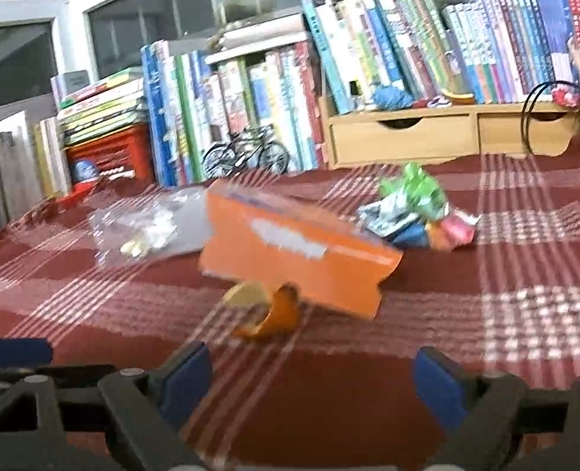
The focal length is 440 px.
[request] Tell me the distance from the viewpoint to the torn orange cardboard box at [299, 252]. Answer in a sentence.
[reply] Seen from the camera, the torn orange cardboard box at [299, 252] lies at a depth of 28.8 cm.
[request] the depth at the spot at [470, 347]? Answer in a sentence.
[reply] The spot at [470, 347] appears at a camera distance of 23.8 cm.
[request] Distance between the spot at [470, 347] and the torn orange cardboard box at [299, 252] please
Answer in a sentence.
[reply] A straight line from the spot at [470, 347] to the torn orange cardboard box at [299, 252] would be 12.4 cm long.
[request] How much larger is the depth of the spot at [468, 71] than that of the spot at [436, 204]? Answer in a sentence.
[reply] The additional distance from the camera to the spot at [468, 71], beyond the spot at [436, 204], is 30.1 cm.
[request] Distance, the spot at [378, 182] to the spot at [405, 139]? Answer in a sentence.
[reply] The distance separating the spot at [378, 182] and the spot at [405, 139] is roughly 14.1 cm.
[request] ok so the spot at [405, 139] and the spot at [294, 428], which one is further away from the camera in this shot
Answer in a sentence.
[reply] Of the spot at [405, 139] and the spot at [294, 428], the one sitting further away is the spot at [405, 139].
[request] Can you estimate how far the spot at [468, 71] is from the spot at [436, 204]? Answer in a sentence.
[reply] The distance of the spot at [436, 204] from the spot at [468, 71] is about 42.2 cm.
